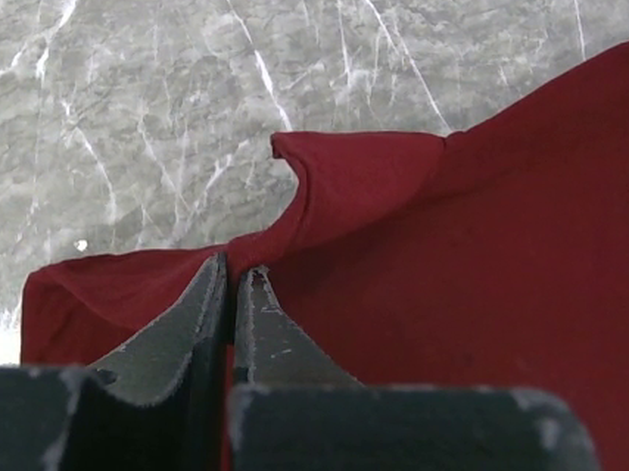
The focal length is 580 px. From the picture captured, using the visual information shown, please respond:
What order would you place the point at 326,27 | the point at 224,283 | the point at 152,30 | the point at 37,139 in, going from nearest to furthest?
the point at 224,283
the point at 37,139
the point at 152,30
the point at 326,27

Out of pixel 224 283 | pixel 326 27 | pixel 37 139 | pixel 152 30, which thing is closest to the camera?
pixel 224 283

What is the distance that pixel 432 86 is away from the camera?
1.372 ft

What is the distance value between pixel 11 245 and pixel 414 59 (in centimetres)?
29.8

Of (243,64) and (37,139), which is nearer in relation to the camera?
(37,139)

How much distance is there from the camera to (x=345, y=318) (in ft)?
1.18

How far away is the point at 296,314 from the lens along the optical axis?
0.35 meters

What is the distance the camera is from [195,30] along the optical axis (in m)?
0.38

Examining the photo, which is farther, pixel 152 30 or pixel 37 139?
pixel 152 30

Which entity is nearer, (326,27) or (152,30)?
(152,30)

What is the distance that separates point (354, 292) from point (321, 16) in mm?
196

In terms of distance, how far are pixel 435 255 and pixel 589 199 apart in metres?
0.13

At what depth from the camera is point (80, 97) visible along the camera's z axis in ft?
1.14

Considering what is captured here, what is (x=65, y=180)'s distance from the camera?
1.098 feet

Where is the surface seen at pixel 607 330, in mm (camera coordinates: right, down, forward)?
(197, 64, 411)

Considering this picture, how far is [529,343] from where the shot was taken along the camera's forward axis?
0.39 metres

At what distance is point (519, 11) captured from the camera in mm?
453

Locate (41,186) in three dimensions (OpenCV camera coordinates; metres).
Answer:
(-0.163, -0.029, 0.330)

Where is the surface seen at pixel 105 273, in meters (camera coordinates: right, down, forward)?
(-0.116, 0.021, 0.313)

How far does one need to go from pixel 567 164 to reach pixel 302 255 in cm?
21.6

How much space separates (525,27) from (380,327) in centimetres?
26.4

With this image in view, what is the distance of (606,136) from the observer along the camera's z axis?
43.7cm

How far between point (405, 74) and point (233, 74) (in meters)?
0.12
